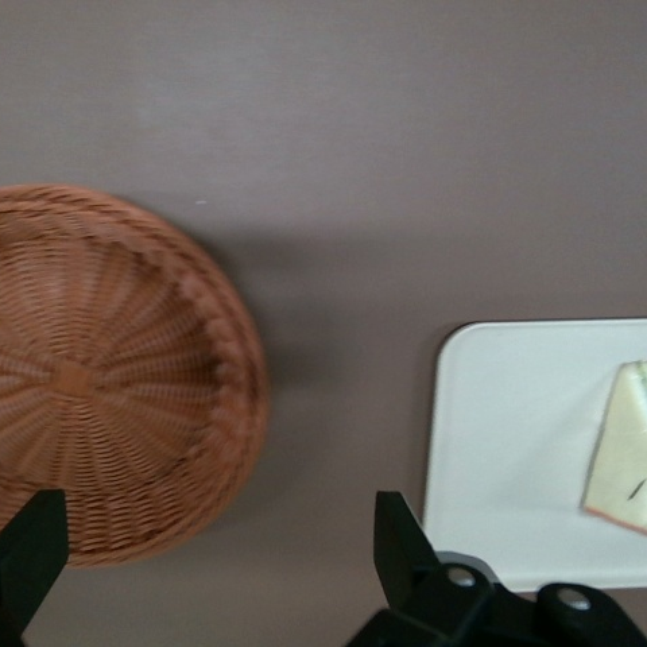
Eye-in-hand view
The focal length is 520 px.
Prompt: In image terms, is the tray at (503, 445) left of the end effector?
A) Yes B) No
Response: B)

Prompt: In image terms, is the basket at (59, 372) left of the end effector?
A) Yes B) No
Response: A)

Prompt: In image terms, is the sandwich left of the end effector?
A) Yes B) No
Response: B)

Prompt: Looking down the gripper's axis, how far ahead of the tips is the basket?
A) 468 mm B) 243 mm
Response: B)

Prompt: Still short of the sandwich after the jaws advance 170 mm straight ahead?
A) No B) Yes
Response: B)

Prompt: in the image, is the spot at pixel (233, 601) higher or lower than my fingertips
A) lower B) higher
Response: A)

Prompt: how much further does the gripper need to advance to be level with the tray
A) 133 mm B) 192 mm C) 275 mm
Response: C)

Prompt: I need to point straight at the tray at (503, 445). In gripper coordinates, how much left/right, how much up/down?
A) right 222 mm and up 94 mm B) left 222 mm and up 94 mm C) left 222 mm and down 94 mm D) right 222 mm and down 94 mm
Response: D)

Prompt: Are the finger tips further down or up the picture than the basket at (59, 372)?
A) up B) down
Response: B)

